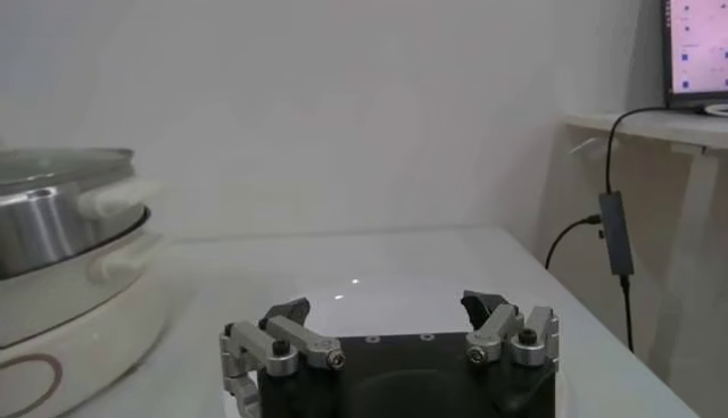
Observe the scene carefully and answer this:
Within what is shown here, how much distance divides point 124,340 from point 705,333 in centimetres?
85.0

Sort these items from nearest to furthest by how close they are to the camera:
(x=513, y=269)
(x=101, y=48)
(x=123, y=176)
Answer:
(x=123, y=176) < (x=513, y=269) < (x=101, y=48)

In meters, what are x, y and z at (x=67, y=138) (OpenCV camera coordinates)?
(-0.551, -0.138, 0.685)

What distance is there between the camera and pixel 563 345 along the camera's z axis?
15.86 inches

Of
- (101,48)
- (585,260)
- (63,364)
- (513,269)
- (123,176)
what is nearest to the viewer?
(63,364)

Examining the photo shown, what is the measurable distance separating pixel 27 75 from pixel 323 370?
0.824m

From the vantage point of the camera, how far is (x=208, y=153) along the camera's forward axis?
2.302ft

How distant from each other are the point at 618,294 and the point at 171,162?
0.930 metres

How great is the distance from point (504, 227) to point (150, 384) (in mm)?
655

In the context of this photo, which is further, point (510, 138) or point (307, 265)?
point (510, 138)

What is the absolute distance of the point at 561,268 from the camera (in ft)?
2.618

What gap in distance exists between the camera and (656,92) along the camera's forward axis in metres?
0.709

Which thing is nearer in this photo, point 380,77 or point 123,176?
point 123,176

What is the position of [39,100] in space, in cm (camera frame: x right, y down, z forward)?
(-58.4, -20.0, 66.4)

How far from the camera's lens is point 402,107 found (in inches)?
27.22

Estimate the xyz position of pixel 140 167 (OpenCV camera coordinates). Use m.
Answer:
(-0.428, -0.086, 0.705)

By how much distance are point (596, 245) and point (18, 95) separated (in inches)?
44.10

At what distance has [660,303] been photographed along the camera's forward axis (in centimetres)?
64.9

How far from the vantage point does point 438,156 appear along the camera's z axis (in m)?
0.724

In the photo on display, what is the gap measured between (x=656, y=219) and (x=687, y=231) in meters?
0.079

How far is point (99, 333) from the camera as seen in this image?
36.1 centimetres

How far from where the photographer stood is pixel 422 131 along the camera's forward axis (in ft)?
2.320

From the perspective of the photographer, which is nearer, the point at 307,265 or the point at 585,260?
the point at 307,265
